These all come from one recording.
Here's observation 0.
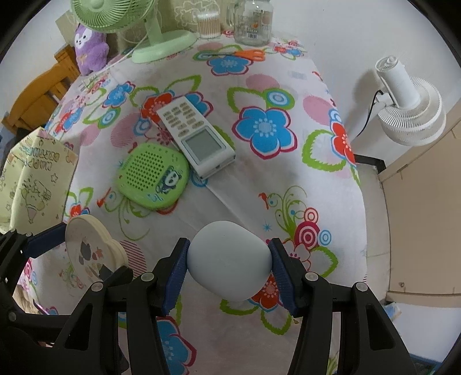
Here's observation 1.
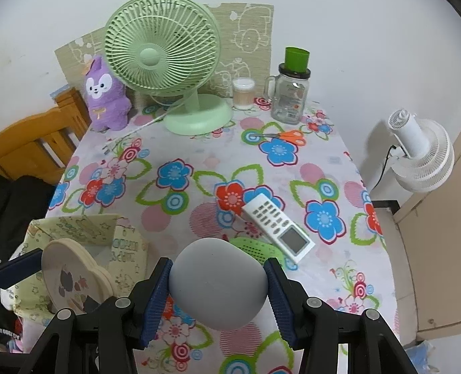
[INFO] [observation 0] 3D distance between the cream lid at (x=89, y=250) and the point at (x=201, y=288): 109mm.
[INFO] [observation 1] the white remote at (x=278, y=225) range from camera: 301mm.
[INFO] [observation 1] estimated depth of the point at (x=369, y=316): 57mm.
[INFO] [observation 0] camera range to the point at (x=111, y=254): 104mm.
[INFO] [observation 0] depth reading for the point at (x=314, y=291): 64mm.
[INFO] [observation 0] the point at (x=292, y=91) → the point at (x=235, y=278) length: 270mm.
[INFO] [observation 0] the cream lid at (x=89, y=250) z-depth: 107mm.
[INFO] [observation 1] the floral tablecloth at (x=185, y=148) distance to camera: 432mm.
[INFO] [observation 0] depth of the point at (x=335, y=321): 142mm.
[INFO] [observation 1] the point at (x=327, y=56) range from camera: 453mm.
